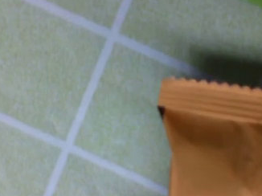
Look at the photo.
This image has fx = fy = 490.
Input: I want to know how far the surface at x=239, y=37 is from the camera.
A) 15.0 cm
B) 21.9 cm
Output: A)
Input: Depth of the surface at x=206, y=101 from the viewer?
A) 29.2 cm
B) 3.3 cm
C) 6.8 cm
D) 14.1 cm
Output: D)
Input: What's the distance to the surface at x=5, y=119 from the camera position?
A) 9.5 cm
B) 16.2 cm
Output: B)
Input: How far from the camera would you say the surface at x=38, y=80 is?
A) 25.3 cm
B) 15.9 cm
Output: B)
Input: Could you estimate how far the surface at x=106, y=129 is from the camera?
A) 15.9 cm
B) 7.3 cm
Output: A)
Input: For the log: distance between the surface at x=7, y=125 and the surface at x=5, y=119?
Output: 0.2 cm
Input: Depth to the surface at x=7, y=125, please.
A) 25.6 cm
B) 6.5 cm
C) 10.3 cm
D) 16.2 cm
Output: D)
